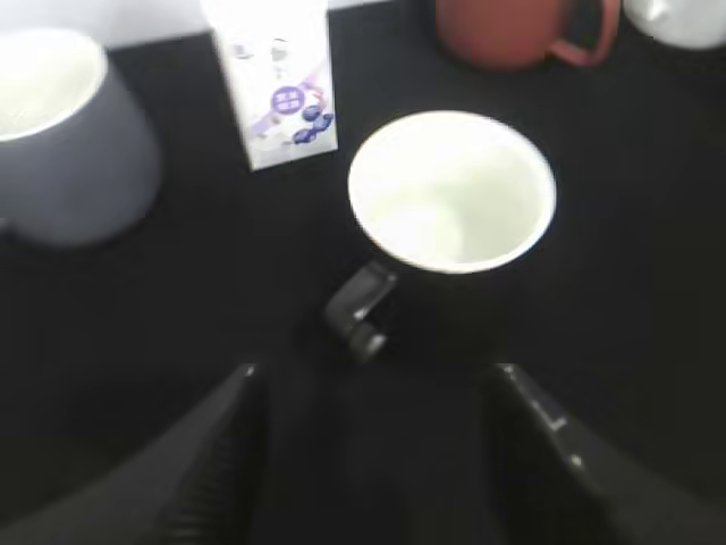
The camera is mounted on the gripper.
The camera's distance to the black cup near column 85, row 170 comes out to 27 centimetres.
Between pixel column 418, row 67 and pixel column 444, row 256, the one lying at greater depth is pixel column 418, row 67.
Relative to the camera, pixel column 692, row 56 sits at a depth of 39 centimetres.
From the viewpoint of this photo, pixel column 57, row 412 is 26 centimetres away.
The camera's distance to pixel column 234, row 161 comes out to 34 centimetres.
